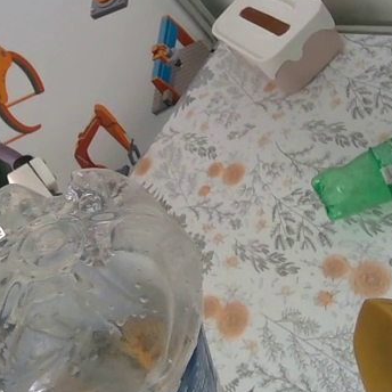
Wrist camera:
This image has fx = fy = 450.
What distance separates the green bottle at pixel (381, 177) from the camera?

47.0 cm

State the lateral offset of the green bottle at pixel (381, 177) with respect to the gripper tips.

23.8 cm to the right

